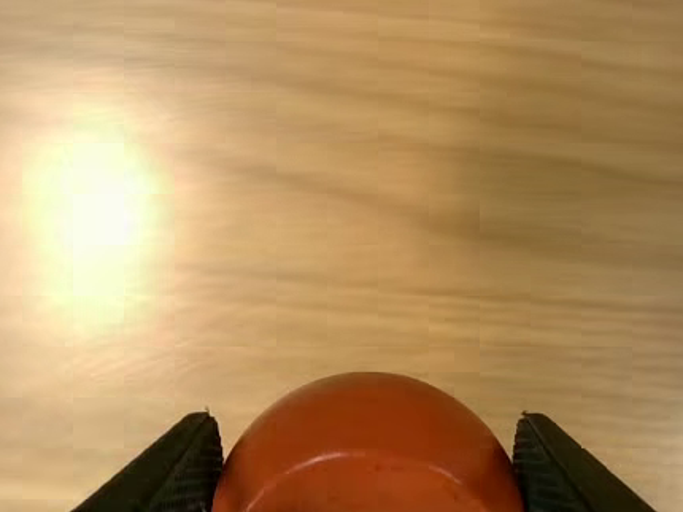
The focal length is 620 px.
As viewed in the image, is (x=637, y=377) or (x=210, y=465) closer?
(x=210, y=465)

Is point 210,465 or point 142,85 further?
point 142,85

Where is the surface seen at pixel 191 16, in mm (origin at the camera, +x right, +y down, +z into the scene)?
(-37, -60, 152)

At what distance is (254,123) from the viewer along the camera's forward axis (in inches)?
6.28

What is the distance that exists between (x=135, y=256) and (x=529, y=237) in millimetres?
108

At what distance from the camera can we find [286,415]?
0.280 ft

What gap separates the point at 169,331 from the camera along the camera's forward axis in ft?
0.592

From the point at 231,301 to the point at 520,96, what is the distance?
0.096 m

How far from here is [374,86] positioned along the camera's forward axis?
0.506 feet

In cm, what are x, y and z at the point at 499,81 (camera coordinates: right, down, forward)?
(4.0, -4.4, 15.2)

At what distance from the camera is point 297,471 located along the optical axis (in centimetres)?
7.8

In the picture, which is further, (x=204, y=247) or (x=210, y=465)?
(x=204, y=247)

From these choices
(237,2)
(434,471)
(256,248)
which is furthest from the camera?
(256,248)

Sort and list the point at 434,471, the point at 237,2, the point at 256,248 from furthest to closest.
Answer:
1. the point at 256,248
2. the point at 237,2
3. the point at 434,471

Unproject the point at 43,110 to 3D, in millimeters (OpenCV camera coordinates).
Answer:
(-78, -38, 162)

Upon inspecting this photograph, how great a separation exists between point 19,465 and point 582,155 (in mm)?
191

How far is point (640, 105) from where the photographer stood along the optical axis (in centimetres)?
15.1

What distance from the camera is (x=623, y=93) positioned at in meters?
0.150

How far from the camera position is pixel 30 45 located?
0.157m

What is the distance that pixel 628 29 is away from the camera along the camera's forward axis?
14.5 centimetres

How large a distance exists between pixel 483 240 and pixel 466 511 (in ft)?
0.318

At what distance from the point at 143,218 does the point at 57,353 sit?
51mm

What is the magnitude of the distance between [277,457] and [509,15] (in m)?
0.118
